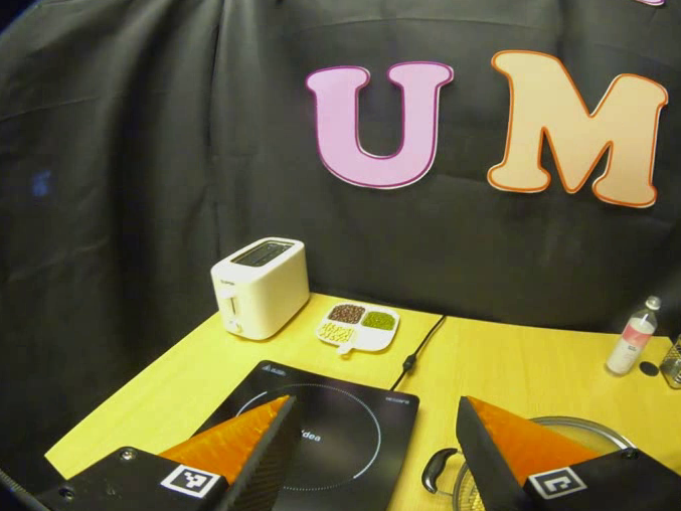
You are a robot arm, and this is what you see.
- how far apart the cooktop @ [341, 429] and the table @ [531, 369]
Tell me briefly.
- The vector from the cooktop @ [341, 429] to the table @ [531, 369] has a length of 36.5 centimetres.
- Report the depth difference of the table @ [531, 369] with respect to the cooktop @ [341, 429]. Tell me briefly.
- Behind the cooktop @ [341, 429], at a greater camera distance, sits the table @ [531, 369], by 11.7 centimetres.
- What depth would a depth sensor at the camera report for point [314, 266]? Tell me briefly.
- Relative to the camera, point [314, 266] sits at a depth of 74.7 centimetres.
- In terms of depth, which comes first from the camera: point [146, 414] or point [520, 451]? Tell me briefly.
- Comparing point [146, 414] and point [520, 451], the smaller distance from the camera belongs to point [520, 451].
